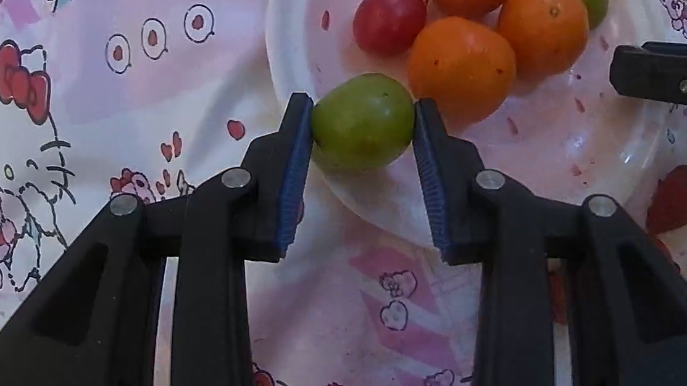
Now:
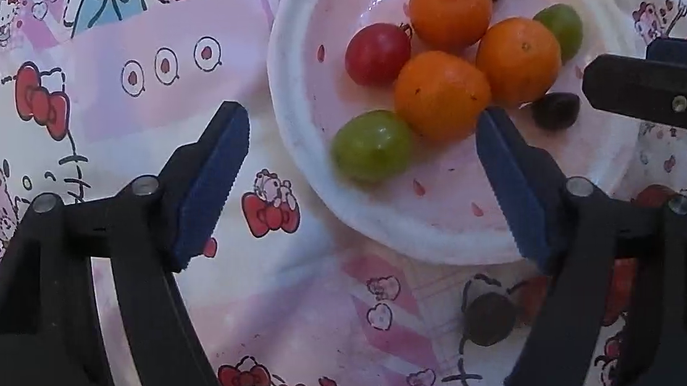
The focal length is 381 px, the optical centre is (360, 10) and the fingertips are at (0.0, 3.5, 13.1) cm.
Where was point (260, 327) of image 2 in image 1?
[262, 330]
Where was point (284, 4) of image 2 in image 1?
out of view
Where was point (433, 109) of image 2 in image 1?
[452, 82]
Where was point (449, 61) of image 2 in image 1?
[468, 29]
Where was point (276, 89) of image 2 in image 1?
[275, 61]
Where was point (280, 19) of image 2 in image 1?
out of view
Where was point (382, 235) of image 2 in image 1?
[395, 225]
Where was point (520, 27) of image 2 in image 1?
out of view
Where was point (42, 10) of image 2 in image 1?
out of view
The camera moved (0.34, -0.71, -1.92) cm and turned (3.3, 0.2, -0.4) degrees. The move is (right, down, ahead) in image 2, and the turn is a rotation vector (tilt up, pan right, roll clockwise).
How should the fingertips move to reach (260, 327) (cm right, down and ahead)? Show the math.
In image 1: (262, 330)
Lens distortion: too large to triangulate
Depth by eye ~ 11.2 cm
Right of the camera ~ -4.1 cm
Down from the camera ~ 13.1 cm
From the fingertips = (right, down, depth) - fingertips = (-4.1, 13.1, 11.2) - (0.0, 3.5, 13.1) = (-4.1, 9.6, -1.9) cm
Between the fingers? no
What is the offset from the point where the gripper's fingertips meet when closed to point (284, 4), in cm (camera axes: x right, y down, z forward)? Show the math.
In image 1: out of view, so can't triangulate
Depth by eye ~ 18.2 cm
Right of the camera = (x - centre x) * depth / focal length = (284 - 360) * 18.2 / 381 = -3.6 cm
Down from the camera = (y - centre y) * depth / focal length = (4 - 10) * 18.2 / 381 = -0.3 cm
From the fingertips = (right, down, depth) - fingertips = (-3.6, -0.3, 18.2) - (0.0, 3.5, 13.1) = (-3.6, -3.8, 5.1) cm
Between the fingers? no
